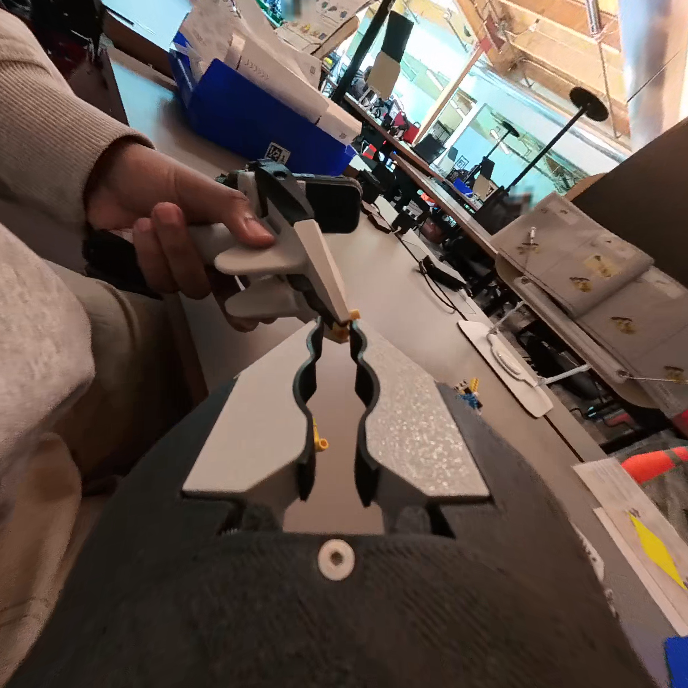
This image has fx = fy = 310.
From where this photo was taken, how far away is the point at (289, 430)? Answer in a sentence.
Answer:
From the viewpoint of this photo, the point at (289, 430) is 7.7 centimetres away.
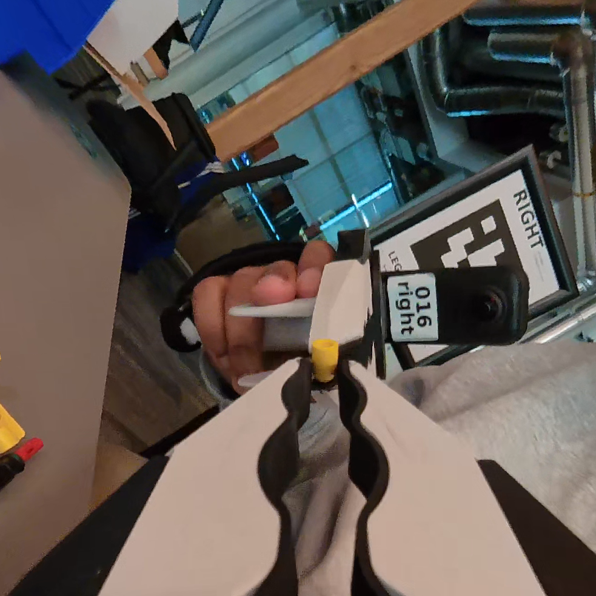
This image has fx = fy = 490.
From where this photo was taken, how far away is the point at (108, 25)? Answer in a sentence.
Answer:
From the viewpoint of this photo, the point at (108, 25) is 46.5 centimetres away.
